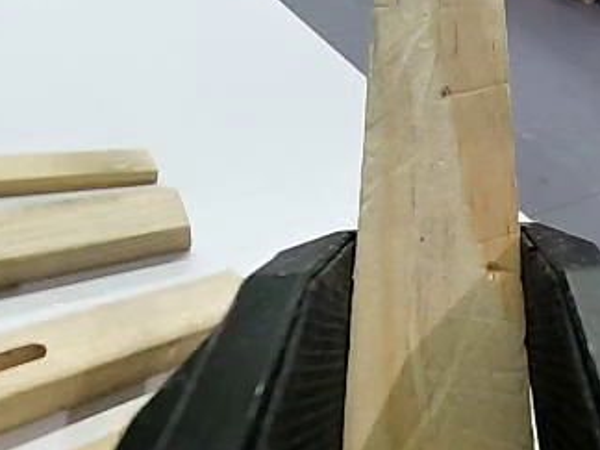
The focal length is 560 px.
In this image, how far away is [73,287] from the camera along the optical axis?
1.069 feet

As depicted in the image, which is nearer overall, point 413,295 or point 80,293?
point 413,295

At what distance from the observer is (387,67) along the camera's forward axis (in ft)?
0.373

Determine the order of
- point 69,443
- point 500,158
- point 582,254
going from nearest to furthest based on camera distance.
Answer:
point 582,254, point 500,158, point 69,443

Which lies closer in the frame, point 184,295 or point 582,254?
point 582,254

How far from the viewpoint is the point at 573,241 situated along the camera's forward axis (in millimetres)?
81

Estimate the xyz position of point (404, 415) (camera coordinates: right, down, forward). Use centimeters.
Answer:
(1.6, 2.8, 8.3)

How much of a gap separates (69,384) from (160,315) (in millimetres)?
47

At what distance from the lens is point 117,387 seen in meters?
0.276

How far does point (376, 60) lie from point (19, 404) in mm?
212

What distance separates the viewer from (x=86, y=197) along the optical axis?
1.171 feet

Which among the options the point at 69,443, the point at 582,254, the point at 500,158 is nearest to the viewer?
the point at 582,254

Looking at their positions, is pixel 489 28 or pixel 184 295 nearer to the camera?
pixel 489 28

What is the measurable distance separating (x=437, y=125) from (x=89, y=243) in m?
0.261

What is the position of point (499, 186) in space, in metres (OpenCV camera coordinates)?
(0.036, -0.007, 0.097)

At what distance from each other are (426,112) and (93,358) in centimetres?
20.9

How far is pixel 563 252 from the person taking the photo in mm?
76

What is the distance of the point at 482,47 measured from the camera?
0.363ft

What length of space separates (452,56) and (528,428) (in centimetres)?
7.3

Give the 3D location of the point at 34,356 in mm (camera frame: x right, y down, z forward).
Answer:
(-109, 55, 270)

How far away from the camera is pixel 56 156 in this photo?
1.274ft

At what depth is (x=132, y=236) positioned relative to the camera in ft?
1.112

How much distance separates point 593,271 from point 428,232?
3.2cm
